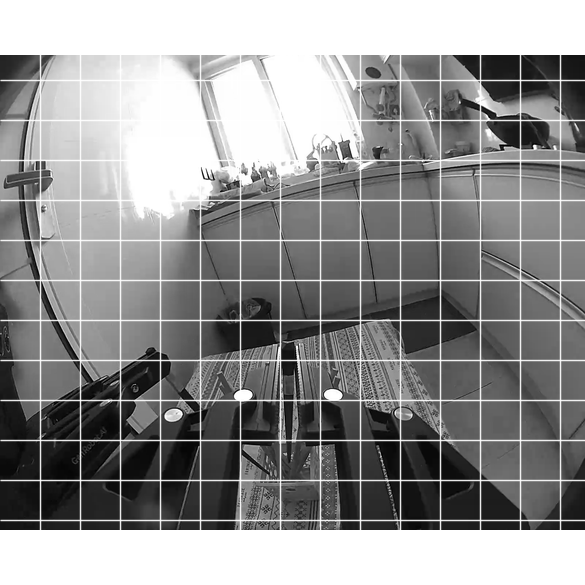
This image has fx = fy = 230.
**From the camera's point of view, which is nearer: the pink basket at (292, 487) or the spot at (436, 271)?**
the pink basket at (292, 487)

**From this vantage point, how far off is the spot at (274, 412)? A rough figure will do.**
3 in

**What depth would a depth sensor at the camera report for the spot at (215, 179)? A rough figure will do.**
55 in

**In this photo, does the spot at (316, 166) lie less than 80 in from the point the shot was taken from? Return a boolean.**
true

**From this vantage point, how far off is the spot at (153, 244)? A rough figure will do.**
29 in

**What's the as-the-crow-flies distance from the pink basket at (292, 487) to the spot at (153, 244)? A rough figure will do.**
34 in

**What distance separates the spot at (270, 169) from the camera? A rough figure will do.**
59 in

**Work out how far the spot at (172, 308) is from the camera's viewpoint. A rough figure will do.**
31 in

